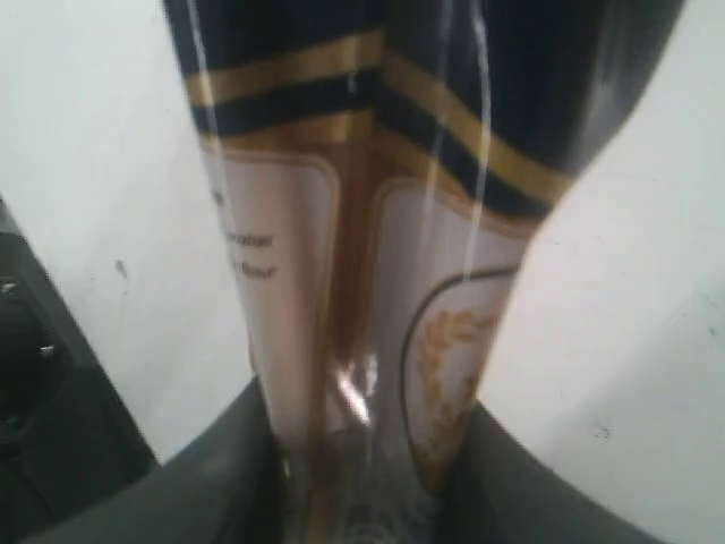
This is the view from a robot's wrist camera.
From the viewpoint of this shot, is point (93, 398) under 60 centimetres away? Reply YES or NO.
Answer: YES
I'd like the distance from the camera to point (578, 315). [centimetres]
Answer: approx. 20.9 centimetres
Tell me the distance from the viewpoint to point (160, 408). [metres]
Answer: approx. 0.370 metres
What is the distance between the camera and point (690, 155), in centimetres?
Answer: approx. 20.7 centimetres
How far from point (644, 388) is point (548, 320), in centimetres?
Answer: approx. 3.9 centimetres
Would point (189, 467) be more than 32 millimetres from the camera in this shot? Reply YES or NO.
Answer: YES
